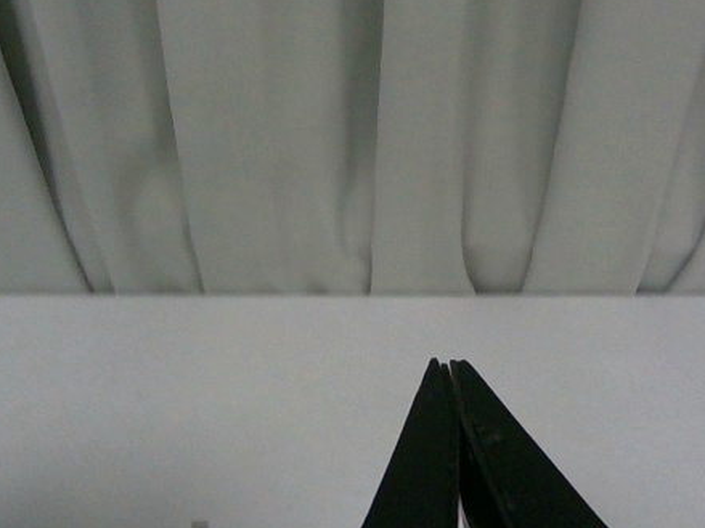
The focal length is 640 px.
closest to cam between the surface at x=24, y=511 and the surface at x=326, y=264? the surface at x=24, y=511
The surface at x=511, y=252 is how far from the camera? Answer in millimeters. 511 millimeters
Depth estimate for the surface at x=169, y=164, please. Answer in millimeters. 475 millimeters
